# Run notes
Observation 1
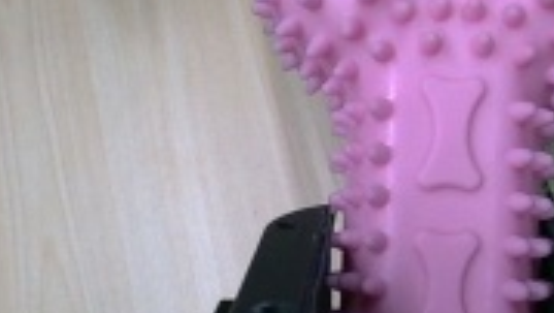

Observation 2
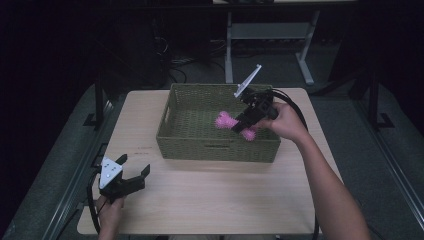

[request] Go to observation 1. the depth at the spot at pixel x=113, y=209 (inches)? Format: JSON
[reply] {"result_in": 12.8}
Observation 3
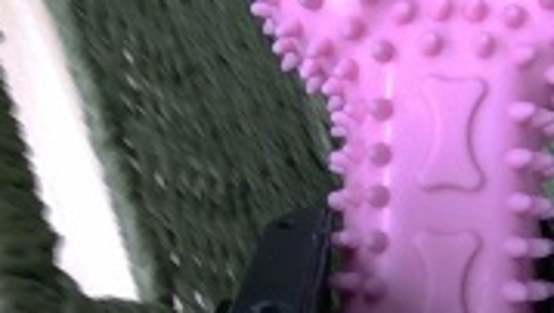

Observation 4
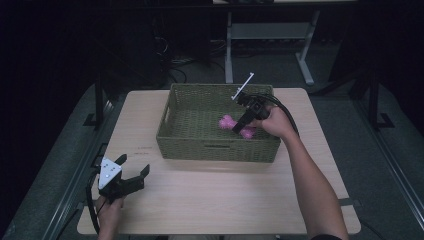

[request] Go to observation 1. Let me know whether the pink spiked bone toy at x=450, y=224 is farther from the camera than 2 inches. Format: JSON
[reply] {"result": true}
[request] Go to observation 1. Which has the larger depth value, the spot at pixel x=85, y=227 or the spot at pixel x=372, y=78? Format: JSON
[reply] {"result": "spot at pixel x=85, y=227"}
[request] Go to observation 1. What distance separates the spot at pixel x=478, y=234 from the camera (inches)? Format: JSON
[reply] {"result_in": 3.0}
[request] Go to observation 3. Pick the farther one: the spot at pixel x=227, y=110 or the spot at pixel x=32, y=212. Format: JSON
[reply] {"result": "spot at pixel x=227, y=110"}
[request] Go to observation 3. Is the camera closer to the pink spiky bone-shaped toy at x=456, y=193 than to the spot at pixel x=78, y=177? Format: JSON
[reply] {"result": true}
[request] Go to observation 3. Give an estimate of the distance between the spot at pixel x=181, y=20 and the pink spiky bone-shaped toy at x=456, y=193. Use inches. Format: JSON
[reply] {"result_in": 7.1}
